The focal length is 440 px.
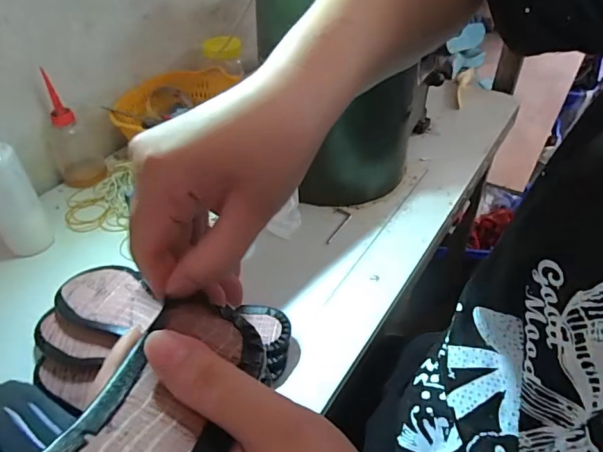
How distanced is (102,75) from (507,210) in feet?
4.30

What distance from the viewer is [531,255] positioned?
243 mm

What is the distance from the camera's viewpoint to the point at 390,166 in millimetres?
691

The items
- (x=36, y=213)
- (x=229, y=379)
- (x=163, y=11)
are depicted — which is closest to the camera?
(x=229, y=379)

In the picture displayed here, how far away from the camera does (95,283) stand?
45.4 centimetres

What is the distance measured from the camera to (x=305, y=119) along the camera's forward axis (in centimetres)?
21.2

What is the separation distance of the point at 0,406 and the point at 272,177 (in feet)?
1.10

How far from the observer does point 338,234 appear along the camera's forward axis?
1.932 ft

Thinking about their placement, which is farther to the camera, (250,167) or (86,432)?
(250,167)

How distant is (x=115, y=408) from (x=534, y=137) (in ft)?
4.43

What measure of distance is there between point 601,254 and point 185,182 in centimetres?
19.0

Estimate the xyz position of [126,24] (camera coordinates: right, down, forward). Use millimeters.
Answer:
(-280, -322, 700)

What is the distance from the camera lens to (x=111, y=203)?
62.7 centimetres

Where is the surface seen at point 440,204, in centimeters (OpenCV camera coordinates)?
(19.4, -3.0, 63.0)

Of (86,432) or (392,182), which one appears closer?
(86,432)

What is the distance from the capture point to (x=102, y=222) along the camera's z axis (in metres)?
0.60

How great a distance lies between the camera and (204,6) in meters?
0.81

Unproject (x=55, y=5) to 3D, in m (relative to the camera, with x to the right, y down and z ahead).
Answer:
(-0.332, -0.298, 0.587)

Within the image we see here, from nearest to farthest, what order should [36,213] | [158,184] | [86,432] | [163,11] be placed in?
[86,432], [158,184], [36,213], [163,11]

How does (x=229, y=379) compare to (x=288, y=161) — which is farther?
(x=288, y=161)

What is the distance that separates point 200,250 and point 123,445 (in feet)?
0.28

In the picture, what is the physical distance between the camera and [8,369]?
0.45 m

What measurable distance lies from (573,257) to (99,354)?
38.0 cm
